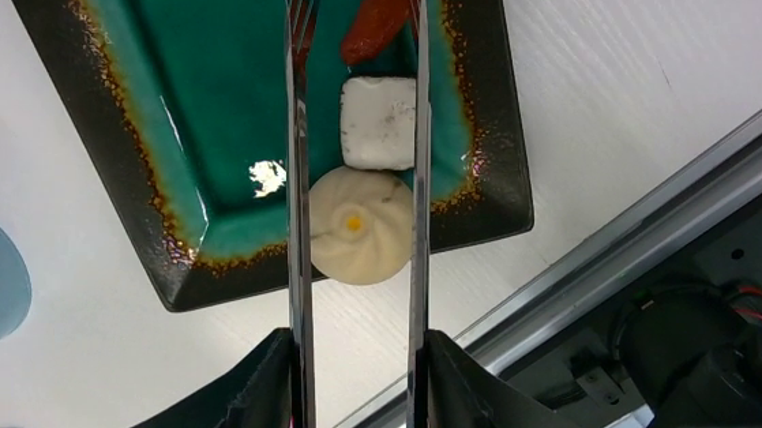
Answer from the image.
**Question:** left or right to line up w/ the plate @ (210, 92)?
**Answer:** left

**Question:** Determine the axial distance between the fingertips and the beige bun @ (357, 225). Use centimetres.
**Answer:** roughly 9.2 cm

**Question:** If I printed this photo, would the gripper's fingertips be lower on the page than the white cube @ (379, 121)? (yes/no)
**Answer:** yes

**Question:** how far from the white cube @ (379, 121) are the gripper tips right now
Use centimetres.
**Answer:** roughly 12.6 cm

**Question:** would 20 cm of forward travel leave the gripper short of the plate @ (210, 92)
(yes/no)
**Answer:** no

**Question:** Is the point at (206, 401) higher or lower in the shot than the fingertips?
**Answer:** lower

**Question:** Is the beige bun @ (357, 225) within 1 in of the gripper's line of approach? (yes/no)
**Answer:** no

